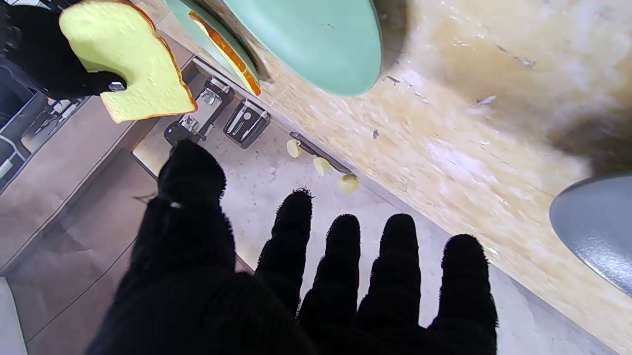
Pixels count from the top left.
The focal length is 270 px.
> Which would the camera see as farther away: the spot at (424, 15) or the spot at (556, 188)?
The spot at (556, 188)
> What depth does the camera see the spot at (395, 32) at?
16.4 centimeters
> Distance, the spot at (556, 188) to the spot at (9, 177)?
114.5 centimeters
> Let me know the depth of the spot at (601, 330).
34.4 centimeters
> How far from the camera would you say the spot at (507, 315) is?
45.7 centimeters
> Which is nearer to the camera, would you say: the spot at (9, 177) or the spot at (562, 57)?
The spot at (562, 57)
